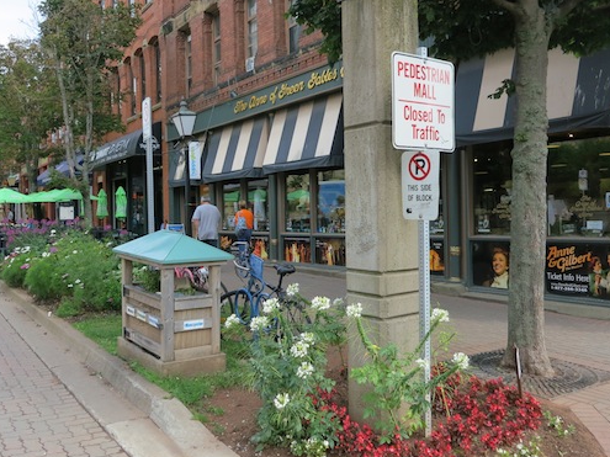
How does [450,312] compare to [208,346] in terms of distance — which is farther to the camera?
[450,312]

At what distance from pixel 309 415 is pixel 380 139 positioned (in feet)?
6.12

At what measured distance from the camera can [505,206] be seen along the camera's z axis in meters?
10.2

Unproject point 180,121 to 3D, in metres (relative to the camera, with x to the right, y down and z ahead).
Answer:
(-2.60, -2.24, 12.18)

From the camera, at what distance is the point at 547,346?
6982 millimetres

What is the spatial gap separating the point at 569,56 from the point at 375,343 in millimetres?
6622

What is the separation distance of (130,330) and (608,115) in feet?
21.8

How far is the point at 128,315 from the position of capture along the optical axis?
21.8 feet

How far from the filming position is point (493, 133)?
9.32 metres

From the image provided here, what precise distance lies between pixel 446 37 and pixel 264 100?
937 cm

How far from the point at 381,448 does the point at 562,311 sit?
6.41m

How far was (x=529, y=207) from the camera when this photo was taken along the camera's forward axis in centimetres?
570

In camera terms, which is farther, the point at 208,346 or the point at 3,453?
the point at 208,346

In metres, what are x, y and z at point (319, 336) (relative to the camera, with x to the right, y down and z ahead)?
(0.11, 0.83, 4.53)

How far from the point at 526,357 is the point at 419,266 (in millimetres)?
2496

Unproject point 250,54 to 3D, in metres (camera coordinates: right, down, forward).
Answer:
(-1.63, -5.22, 17.55)

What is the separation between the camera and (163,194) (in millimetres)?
22575

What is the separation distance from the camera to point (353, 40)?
4.09 meters

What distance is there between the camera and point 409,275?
4.08m

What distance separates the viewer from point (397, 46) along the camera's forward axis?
157 inches

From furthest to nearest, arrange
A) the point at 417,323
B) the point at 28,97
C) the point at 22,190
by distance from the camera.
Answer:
the point at 22,190
the point at 28,97
the point at 417,323

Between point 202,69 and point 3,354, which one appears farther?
point 202,69

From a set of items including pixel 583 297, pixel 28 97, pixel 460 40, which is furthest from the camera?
pixel 28 97
